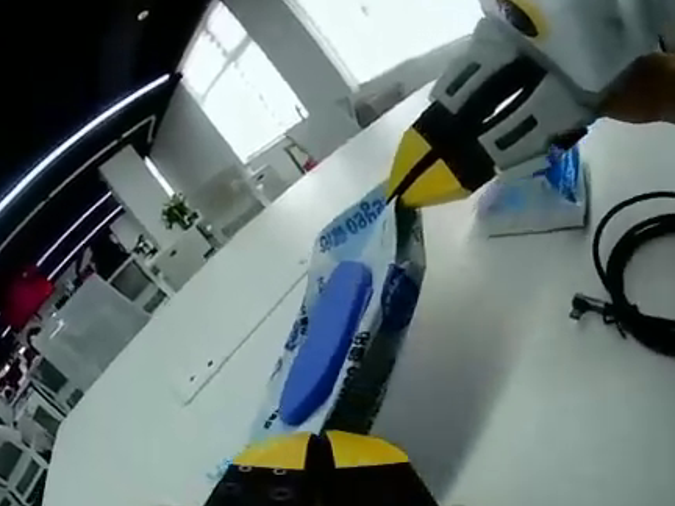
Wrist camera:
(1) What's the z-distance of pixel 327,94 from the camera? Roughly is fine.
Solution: 284 centimeters
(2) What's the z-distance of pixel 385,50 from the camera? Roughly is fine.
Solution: 228 centimeters
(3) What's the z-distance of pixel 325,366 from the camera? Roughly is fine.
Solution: 13 centimeters
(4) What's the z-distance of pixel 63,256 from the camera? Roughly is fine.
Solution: 419 centimeters
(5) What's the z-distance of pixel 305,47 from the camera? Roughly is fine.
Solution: 257 centimeters
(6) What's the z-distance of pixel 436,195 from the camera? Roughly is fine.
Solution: 18 centimeters
